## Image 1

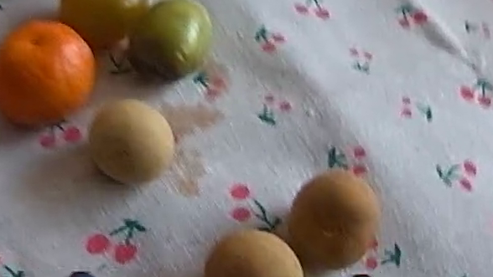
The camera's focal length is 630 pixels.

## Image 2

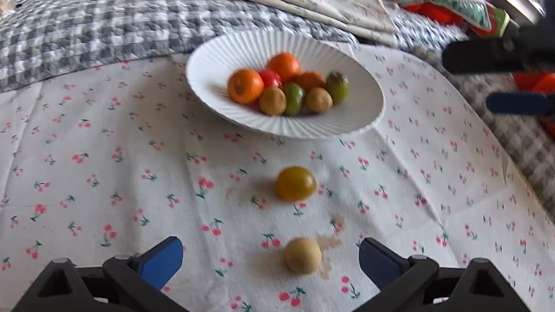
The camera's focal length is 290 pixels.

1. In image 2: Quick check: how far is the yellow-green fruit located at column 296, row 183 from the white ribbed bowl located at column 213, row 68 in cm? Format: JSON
{"value_cm": 17}
